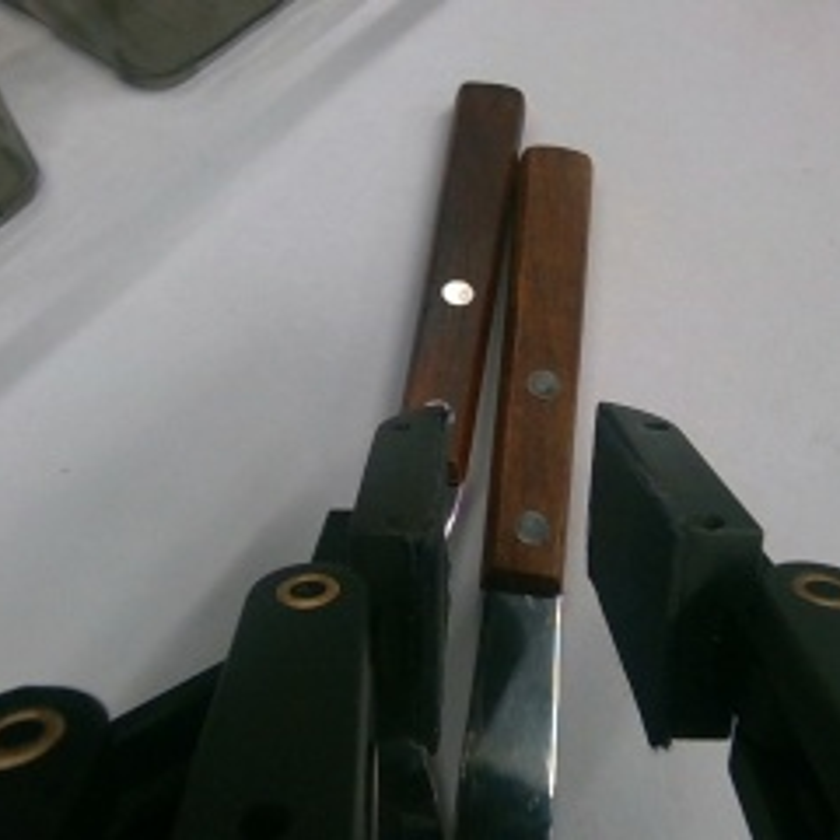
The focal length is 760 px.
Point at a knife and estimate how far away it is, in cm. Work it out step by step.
Location: (537, 383)
Opposite edges: (492, 492), (569, 497)
Size in the image = √((569 - 492)² + (497 - 492)²) = 77 px
Real size ≈ 1.3 cm
Distance = focal length · real size / size in the image = 760 · 1.3 / 77 = 12.8 cm
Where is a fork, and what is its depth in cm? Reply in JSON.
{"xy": [463, 264], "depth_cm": 15.0}
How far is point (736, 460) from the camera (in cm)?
14.5
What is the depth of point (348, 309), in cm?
15.4
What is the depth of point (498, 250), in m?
0.15
